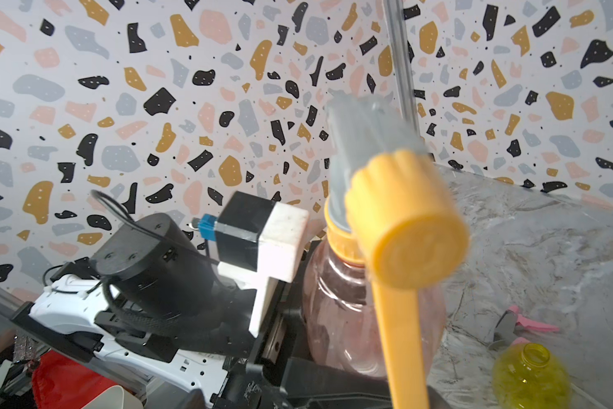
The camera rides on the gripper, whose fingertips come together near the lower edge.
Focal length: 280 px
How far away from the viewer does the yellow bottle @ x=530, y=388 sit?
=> 0.347m
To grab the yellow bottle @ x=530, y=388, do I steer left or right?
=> right
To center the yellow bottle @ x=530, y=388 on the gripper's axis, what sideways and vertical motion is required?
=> 0.271m to the right and 0.218m down
